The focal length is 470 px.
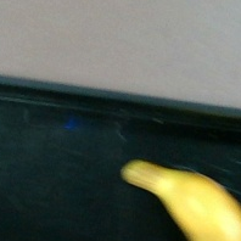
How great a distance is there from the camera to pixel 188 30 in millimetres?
325

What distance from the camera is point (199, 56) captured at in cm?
32.6

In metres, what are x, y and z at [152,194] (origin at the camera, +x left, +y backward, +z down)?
(-0.022, -0.326, 0.051)

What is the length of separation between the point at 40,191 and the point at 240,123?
5.41 inches

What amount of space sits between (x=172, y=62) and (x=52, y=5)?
8.7 centimetres

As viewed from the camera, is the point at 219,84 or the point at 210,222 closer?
the point at 210,222

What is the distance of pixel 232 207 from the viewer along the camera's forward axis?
0.989ft

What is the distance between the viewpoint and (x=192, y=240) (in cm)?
30.3

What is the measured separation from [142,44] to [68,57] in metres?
0.050

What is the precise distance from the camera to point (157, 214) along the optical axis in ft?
1.075

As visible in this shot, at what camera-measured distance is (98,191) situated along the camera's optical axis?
1.060 feet

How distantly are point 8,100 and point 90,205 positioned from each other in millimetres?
91

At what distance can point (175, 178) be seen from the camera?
1.003 feet

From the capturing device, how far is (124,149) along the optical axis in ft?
1.061

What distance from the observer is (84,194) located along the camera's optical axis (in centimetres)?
32.2

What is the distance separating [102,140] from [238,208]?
9.8 cm

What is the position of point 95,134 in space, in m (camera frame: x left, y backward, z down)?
(0.017, -0.321, 0.010)

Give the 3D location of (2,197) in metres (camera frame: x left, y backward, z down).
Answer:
(0.081, -0.318, 0.053)

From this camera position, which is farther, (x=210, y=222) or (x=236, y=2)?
(x=236, y=2)

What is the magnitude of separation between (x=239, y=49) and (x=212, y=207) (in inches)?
4.21
